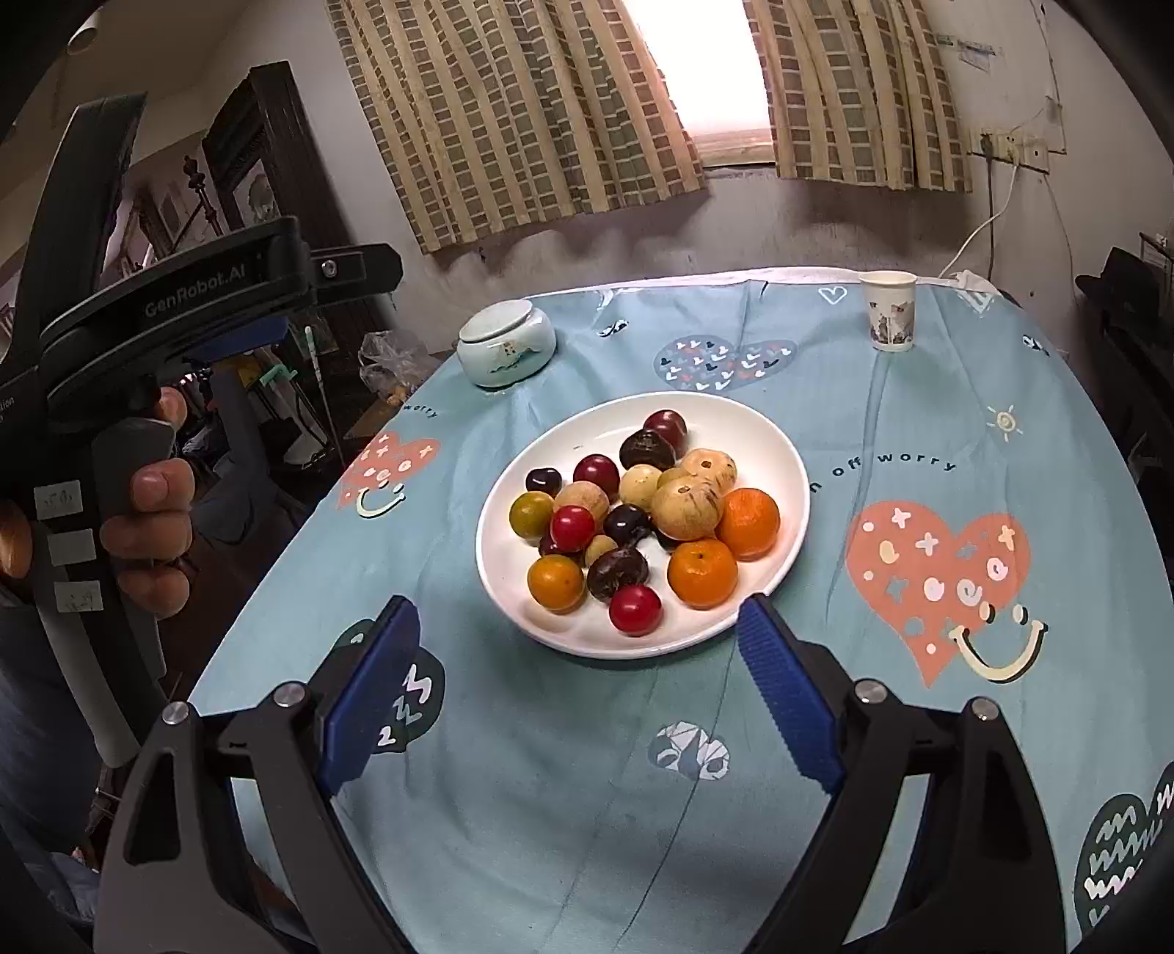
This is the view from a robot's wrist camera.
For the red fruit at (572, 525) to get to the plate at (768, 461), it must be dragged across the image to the right.
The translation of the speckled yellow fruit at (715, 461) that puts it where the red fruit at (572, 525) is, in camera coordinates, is 10.6 centimeters to the left, 4.4 centimeters down and 2.2 centimeters back.
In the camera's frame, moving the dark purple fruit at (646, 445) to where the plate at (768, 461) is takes 9.5 centimeters to the right, 1.3 centimeters down and 2.0 centimeters back.
